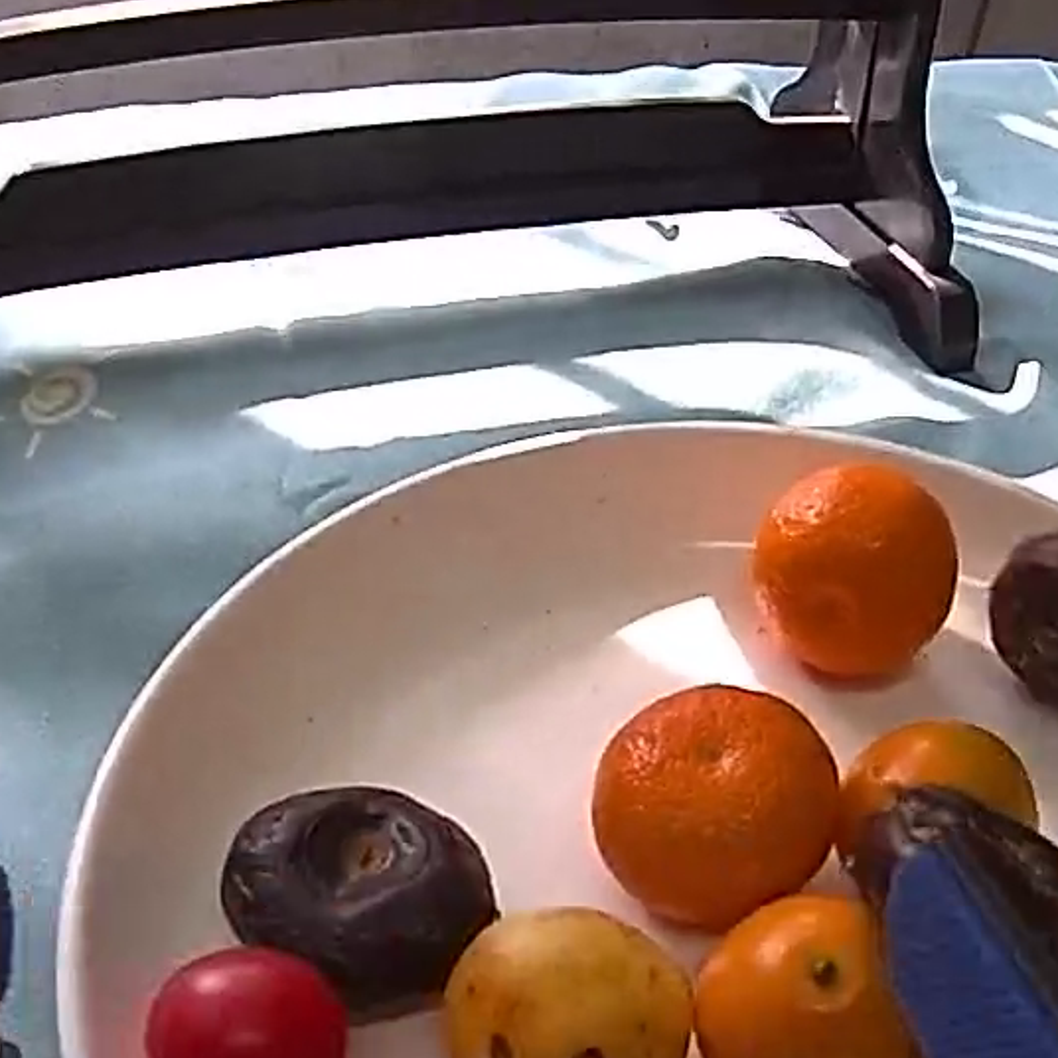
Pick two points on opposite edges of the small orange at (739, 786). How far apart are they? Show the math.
True span ≈ 4.4 cm
Edges: (604, 862), (821, 741)
Span in the image = √((821 − 604)² + (862 − 741)²) = 248 px
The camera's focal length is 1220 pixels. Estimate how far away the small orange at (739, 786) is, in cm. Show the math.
Depth = focal length × true span / span in the image = 1220 × 4.4 / 248 = 21.6 cm
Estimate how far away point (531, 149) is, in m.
0.381
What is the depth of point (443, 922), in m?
0.193
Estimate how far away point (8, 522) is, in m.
0.299
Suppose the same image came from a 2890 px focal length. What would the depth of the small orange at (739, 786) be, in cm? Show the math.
Depth = focal length × true span / span in the image = 2890 × 4.4 / 248 = 51.3 cm
